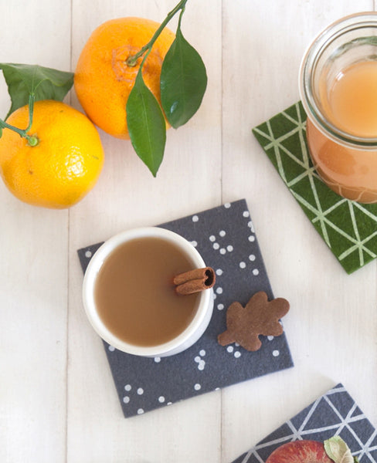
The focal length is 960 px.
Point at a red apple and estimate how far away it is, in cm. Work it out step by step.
Position in the image: (300, 453)
Edge pixels: (268, 457), (325, 452)
Span in the image = sqrt((325 - 268)^2 + (457 - 452)^2) = 57 px
Physical span: about 3.4 cm
Distance = focal length * physical span / span in the image = 960 * 3.4 / 57 = 57.3 cm
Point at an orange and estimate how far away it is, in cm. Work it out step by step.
Position in the image: (114, 72)
Edge pixels: (93, 121), (142, 19)
Span in the image = sqrt((142 - 93)^2 + (121 - 19)^2) = 113 px
Physical span: about 6.6 cm
Distance = focal length * physical span / span in the image = 960 * 6.6 / 113 = 56.1 cm
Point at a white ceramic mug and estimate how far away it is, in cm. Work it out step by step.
Position in the image: (178, 339)
Edge pixels: (101, 245), (192, 343)
Span in the image = sqrt((192 - 101)^2 + (343 - 245)^2) = 134 px
Physical span: about 7.8 cm
Distance = focal length * physical span / span in the image = 960 * 7.8 / 134 = 55.9 cm
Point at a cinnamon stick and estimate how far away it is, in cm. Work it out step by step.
Position in the image: (194, 281)
Edge pixels: (175, 286), (215, 275)
Span in the image = sqrt((215 - 175)^2 + (286 - 275)^2) = 41 px
Physical span: about 2.3 cm
Distance = focal length * physical span / span in the image = 960 * 2.3 / 41 = 53.9 cm
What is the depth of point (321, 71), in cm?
51.7
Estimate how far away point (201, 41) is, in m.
0.620
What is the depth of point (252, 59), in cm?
61.7
